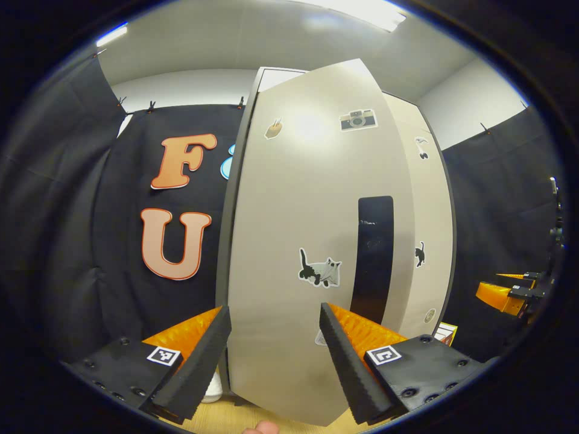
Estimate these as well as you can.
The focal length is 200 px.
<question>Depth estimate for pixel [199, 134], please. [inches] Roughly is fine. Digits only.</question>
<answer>30</answer>
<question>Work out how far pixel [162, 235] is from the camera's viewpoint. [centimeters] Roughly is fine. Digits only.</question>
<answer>65</answer>
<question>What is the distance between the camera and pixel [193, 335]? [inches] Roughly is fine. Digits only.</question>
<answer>3</answer>
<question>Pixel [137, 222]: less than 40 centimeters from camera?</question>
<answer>No</answer>
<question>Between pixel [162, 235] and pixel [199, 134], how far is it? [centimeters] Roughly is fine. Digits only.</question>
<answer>55</answer>
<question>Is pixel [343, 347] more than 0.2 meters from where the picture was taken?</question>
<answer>No</answer>
